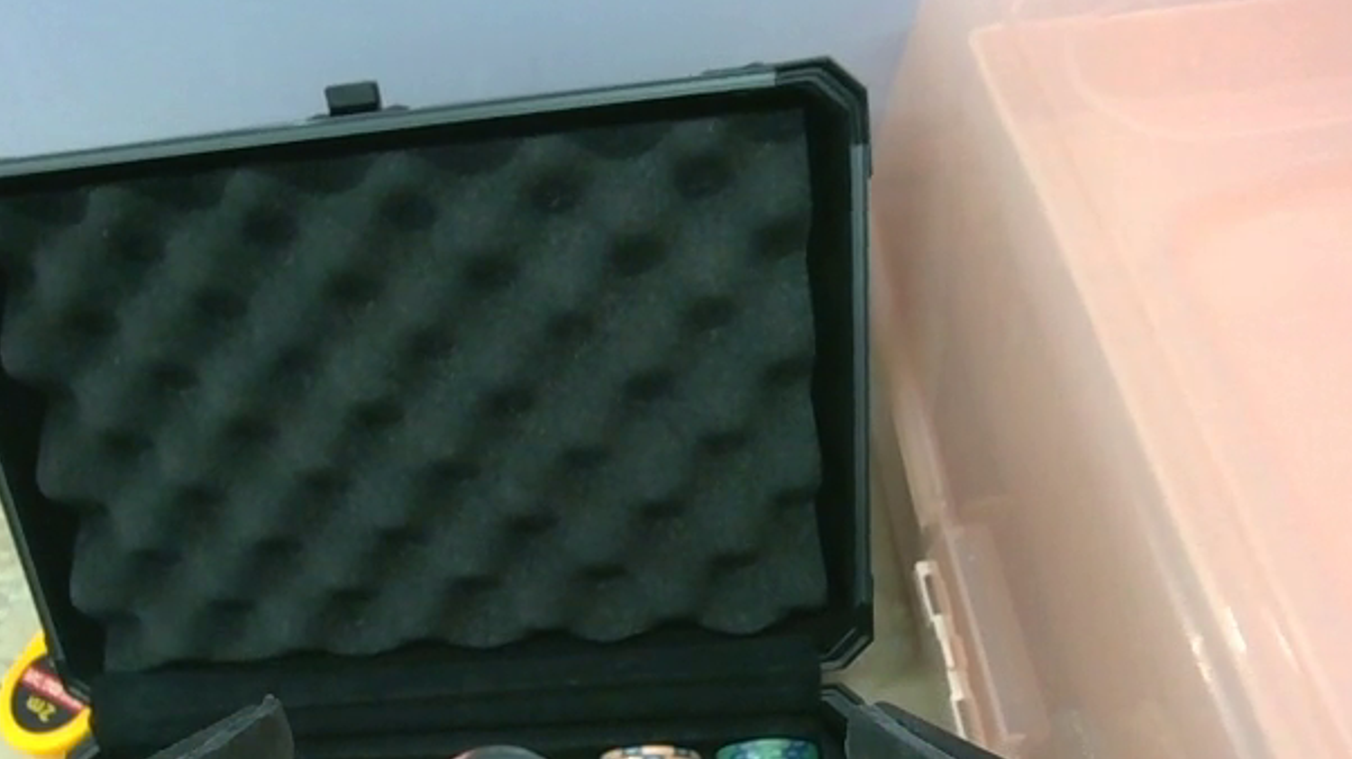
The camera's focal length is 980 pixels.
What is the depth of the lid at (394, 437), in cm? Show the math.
True span ≈ 20.2 cm
Edges: (385, 109), (401, 650)
Span in the image = √((401 − 385)² + (650 − 109)²) = 541 px
Depth = focal length × true span / span in the image = 980 × 20.2 / 541 = 36.6 cm
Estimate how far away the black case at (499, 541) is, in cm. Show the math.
True span ≈ 31.9 cm
Edges: (24, 558), (868, 529)
Span in the image = √((868 − 24)² + (558 − 529)²) = 844 px
Depth = focal length × true span / span in the image = 980 × 31.9 / 844 = 37.0 cm
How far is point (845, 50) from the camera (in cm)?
37.2
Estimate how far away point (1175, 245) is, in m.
0.259
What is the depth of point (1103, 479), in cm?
24.7
